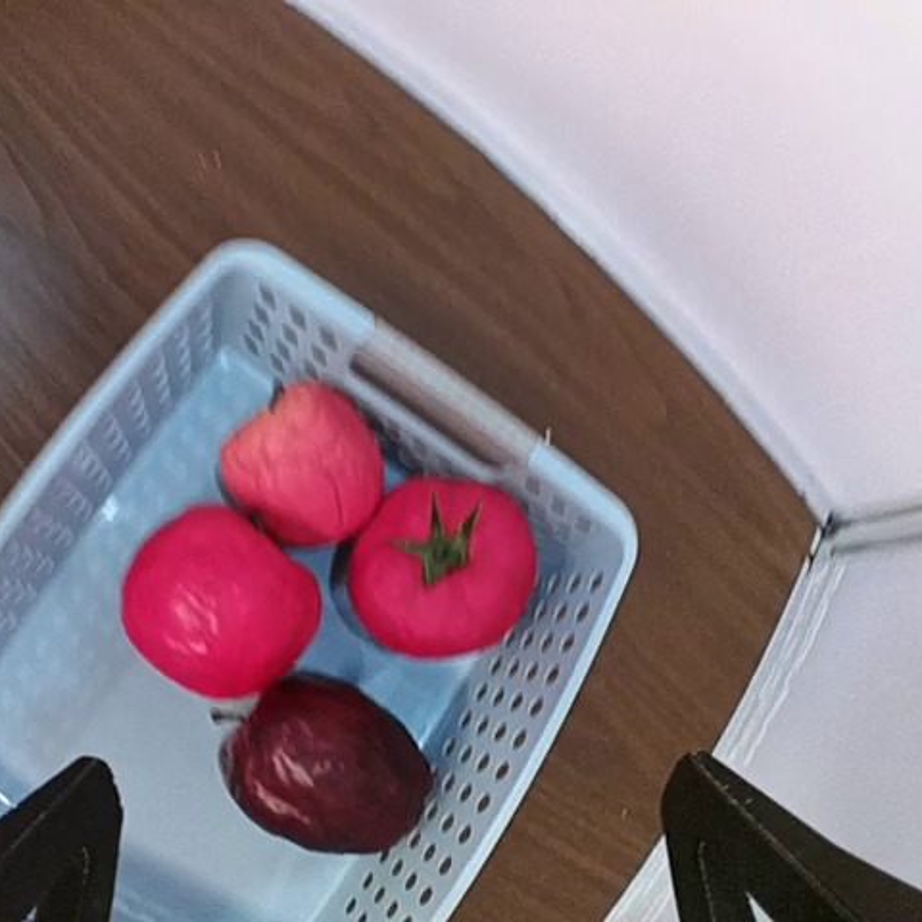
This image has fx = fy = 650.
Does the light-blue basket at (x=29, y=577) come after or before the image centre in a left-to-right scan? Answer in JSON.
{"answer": "before"}
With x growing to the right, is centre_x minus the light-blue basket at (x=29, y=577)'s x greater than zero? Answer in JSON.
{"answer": "yes"}
